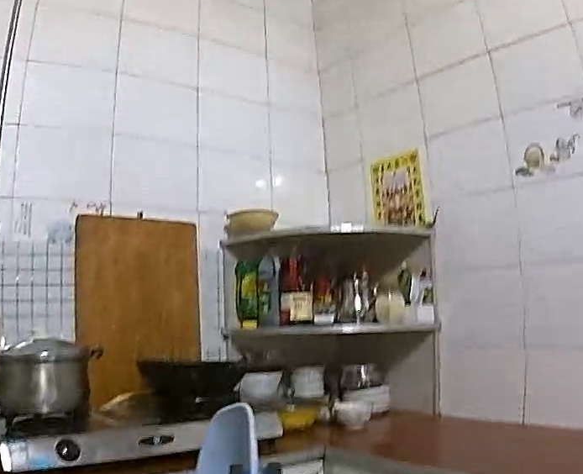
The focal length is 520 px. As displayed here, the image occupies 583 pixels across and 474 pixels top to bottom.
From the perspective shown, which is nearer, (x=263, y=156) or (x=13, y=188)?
(x=13, y=188)

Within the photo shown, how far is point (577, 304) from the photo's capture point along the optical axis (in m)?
1.333

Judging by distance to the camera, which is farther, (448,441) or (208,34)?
(208,34)

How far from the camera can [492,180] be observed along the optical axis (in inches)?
63.53

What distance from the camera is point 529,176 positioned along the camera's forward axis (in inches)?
59.22

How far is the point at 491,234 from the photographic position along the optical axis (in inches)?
62.85

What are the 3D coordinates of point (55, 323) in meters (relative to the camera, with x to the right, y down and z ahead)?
(-0.714, 0.241, 1.436)

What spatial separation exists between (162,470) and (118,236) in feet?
2.741

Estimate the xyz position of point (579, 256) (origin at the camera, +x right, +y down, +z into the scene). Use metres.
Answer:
(0.838, 0.020, 1.347)

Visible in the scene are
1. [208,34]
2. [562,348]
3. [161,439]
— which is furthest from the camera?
[208,34]

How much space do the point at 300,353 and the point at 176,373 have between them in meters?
0.696

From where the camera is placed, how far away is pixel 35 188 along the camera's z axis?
1478mm

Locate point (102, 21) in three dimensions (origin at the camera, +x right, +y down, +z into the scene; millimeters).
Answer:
(-670, -835, 1731)

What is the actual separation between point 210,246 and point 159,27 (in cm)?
89.9

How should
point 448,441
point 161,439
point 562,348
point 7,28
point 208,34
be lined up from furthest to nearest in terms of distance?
1. point 208,34
2. point 7,28
3. point 562,348
4. point 448,441
5. point 161,439

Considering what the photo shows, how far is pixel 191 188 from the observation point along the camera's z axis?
1.832 m

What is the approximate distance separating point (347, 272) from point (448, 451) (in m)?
0.827

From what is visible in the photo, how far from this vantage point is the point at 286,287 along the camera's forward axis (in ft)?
5.715

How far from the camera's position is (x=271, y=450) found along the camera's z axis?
1206 millimetres

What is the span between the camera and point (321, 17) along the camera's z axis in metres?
2.379

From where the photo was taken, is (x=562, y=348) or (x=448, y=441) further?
(x=562, y=348)

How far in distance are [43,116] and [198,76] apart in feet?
2.114

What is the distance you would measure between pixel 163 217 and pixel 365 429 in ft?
3.169
